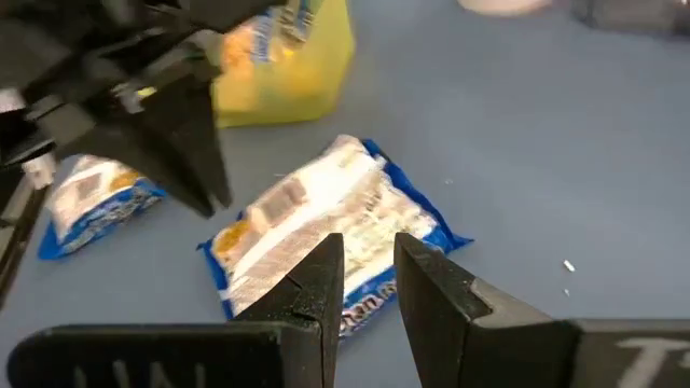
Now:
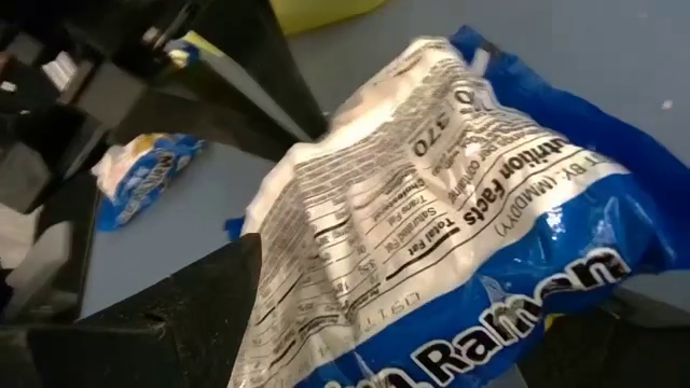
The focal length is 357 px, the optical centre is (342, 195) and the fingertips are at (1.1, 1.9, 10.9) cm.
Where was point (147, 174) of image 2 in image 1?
[116, 207]
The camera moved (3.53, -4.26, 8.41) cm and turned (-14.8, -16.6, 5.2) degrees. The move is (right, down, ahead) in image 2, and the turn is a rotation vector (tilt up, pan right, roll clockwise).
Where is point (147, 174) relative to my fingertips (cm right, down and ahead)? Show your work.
Same point in image 1: (116, 207)
Lens distortion: small
With the camera's turn undone = (116, 207) rotated by (14.8, 16.6, -5.2) degrees = (237, 131)
Shift in x = 237 − 147 = 90 px
Pixels from centre = 237 − 342 = -105 px
Depth = (focal length × move right − pixels from centre × move ahead) ÷ shift = (357 × 3.53 − (-105) × 8.41) ÷ 90 = (1260.21 − (-883.05)) ÷ 90 = 2143.26 ÷ 90 = 23.8 cm
Right of the camera ≈ -13.2 cm
Down from the camera ≈ -1.5 cm
Offset = (right, down, depth) − fingertips = (-13.2, -1.5, 23.8) − (1.1, 1.9, 10.9) = (-14.3, -3.4, 12.9) cm
Would closing now pinch that exact spot? no
